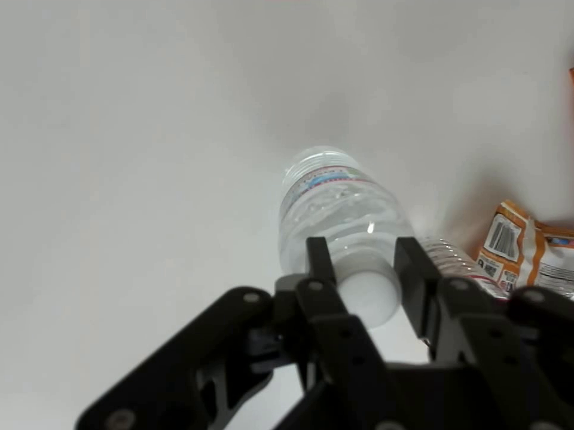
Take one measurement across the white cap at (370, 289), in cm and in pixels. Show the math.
Physical size ≈ 2.7 cm
Edge pixels: (352, 253), (386, 321)
Apparent size = √((386 − 352)² + (321 − 253)²) = 76 px
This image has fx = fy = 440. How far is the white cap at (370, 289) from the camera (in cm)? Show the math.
Distance = focal length × physical size / apparent size = 440 × 2.7 / 76 = 15.6 cm
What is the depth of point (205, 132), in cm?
37.3
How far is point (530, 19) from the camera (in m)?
0.343
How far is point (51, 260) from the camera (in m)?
0.409
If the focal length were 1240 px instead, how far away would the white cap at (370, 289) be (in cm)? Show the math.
Distance = focal length × physical size / apparent size = 1240 × 2.7 / 76 = 44.1 cm
